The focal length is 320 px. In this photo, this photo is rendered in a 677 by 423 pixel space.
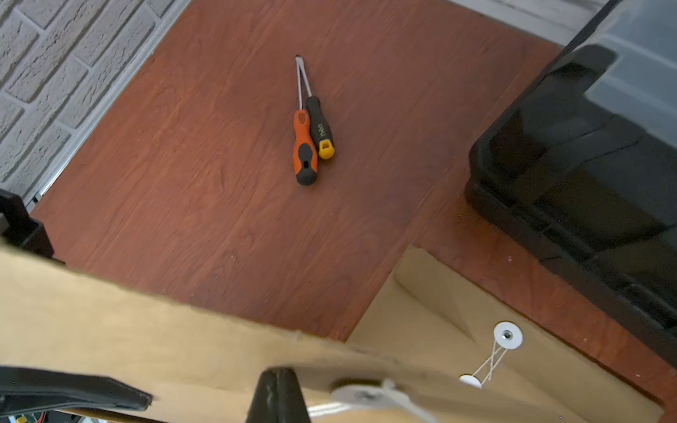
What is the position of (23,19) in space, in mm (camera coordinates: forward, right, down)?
(385, -456, -262)

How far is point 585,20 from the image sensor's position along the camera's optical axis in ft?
1.376

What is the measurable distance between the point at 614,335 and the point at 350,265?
9.86 inches

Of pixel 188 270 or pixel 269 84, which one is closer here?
pixel 188 270

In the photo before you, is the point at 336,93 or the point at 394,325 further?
the point at 336,93

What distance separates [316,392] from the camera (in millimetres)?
98

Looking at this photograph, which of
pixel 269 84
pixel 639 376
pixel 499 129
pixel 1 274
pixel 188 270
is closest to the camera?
pixel 1 274

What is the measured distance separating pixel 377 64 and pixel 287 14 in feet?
0.550

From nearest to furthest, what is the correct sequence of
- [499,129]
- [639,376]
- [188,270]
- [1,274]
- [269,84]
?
[1,274] < [499,129] < [639,376] < [188,270] < [269,84]

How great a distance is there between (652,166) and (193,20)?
1.916 ft

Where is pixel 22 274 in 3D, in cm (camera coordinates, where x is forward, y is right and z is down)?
(5.3, -6.3, 1.2)

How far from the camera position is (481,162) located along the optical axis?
0.937 feet

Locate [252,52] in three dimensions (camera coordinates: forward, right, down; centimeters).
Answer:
(47.8, -13.6, -23.1)

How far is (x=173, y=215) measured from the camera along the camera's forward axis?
0.432 metres

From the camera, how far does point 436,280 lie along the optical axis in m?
0.376

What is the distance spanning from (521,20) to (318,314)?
42.2 cm

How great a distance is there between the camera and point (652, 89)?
0.218 meters

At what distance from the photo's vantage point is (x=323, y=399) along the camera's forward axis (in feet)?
0.332

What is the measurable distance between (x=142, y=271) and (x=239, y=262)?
0.153 m

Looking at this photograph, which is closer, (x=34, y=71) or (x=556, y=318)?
(x=556, y=318)

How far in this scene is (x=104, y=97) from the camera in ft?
1.739

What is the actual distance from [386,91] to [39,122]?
57.7cm

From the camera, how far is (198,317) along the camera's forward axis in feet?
0.236
